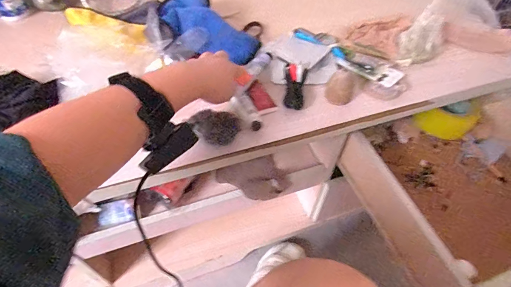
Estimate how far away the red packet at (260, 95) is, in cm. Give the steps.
Edges: (252, 83), (272, 111)
Actual size: about 5.6 cm
Size in pixels = sqrt((272 - 252)^2 + (111 - 83)^2) = 34 px
Focal length: about 310 px
Distance = focal length * actual size / size in pixels = 310 * 5.6 / 34 = 51.1 cm
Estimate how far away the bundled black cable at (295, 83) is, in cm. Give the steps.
Edges: (297, 64), (291, 109)
Actual size: about 7.6 cm
Size in pixels = sqrt((297 - 291)^2 + (109 - 64)^2) = 45 px
Distance = focal length * actual size / size in pixels = 310 * 7.6 / 45 = 52.4 cm
